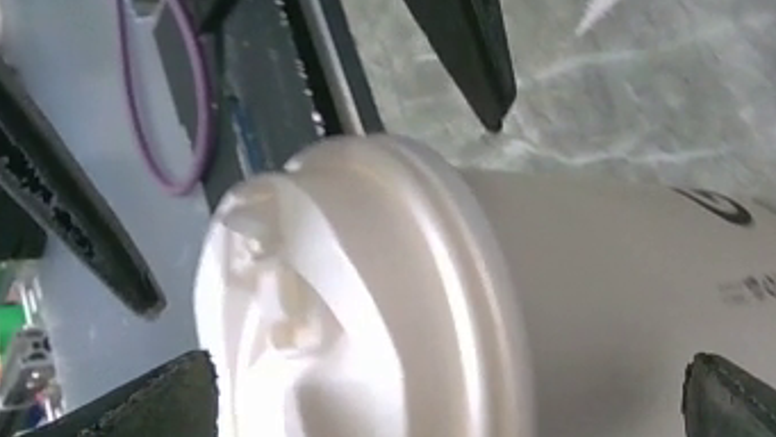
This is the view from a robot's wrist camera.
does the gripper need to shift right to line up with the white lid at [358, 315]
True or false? False
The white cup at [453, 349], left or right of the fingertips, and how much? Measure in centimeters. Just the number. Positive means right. 0.1
